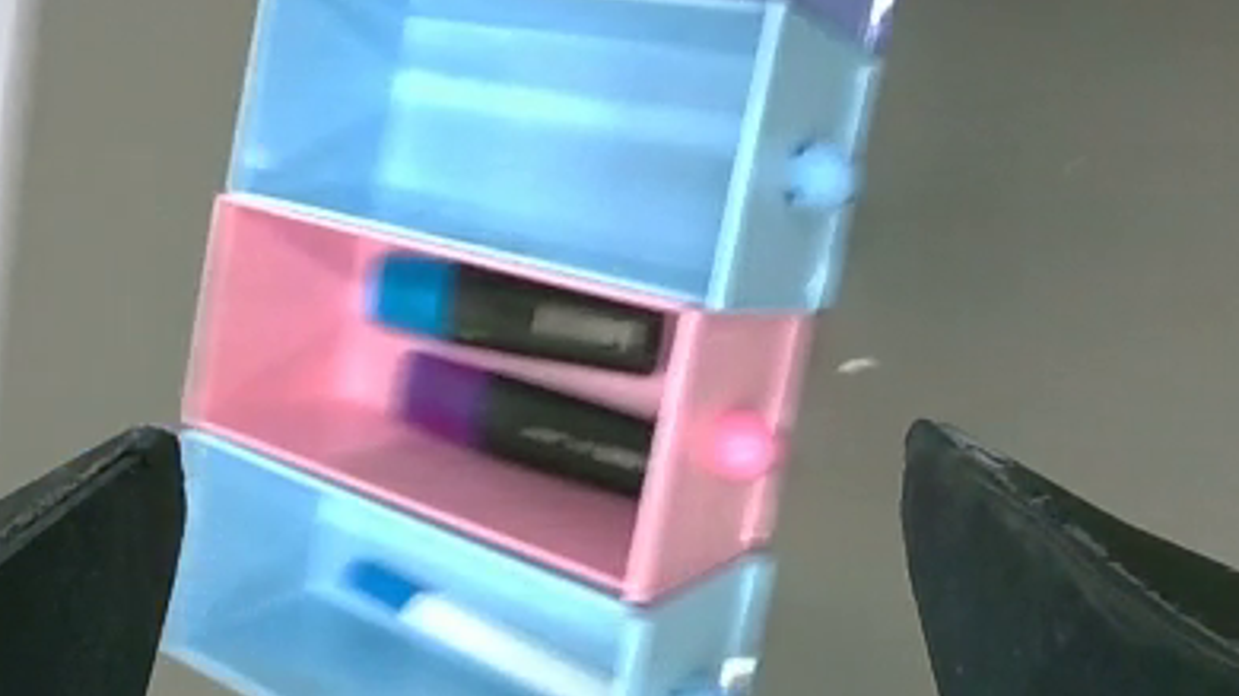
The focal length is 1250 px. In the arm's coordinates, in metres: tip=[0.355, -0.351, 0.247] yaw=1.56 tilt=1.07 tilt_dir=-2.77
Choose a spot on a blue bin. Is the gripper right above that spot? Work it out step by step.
Blue bin: at (643, 138)
Spot straight below the gripper: (1010, 420)
Gap right in the picture ≈ -0.103 m
Gap up in the picture ≈ 0.086 m
Picture right, in the arm's axes = (cos(yaw), sin(yaw)) = (cos(1.56), sin(1.56)) = (0.011, 1.000)
Picture up, in the arm's axes = (-sin(yaw), cos(yaw)) = (-1.000, 0.011)
Move = gap right · picture right + gap up · picture up = -0.103 · (0.011, 1.000) + 0.086 · (-1.000, 0.011) = (-0.087, -0.102) m
Goal = tip + move = (0.355, -0.351) + (-0.087, -0.102) = (0.268, -0.453) m
Distance to move = √((-0.087)² + (-0.102)²) = 0.134 m
Lined up (within 0.02 m)? 0.134 ≥ 0.02, so no
